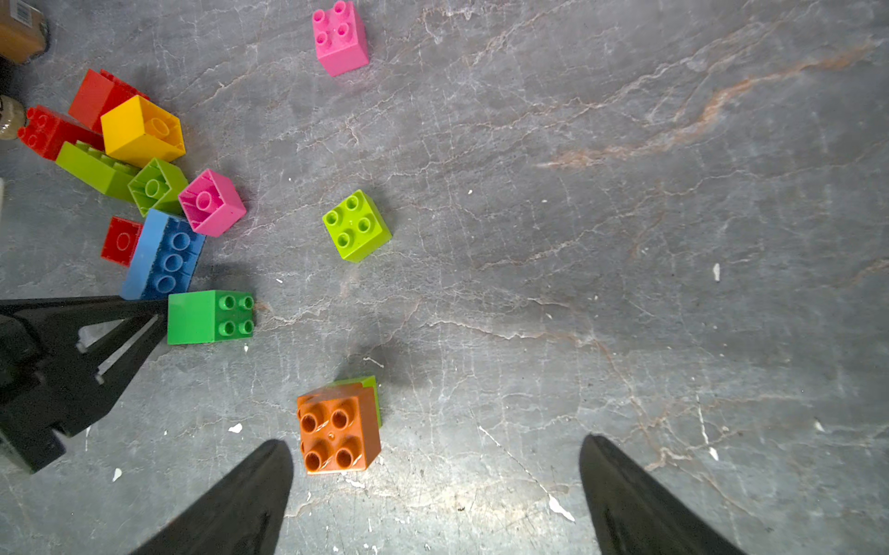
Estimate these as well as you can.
[request] How far in the gripper's pointing direction does the blue oblong brick @ [163, 255] lie beyond the fingertips?
[reply] 139 millimeters
[request] The gripper needs to line up with the pink studded brick @ [338, 39]; what side-to-side move does that take?
[reply] Left by 69 millimeters
[request] What planar nudge makes the fingers point straight at the tilted pink brick @ [212, 202]?
[reply] Left by 162 millimeters / up by 33 millimeters
[request] Pick whichever of the red square brick @ [121, 240] and the orange brick @ [336, 432] is closer to the fingertips.
[reply] The orange brick
[request] How far does the hand need to go straight ahead to be even with the lime square brick @ [155, 188]?
[reply] 181 millimeters
[request] What is the projected distance from the fingertips to the tilted pink brick @ [212, 202] along the approach direction?
[reply] 158 millimeters
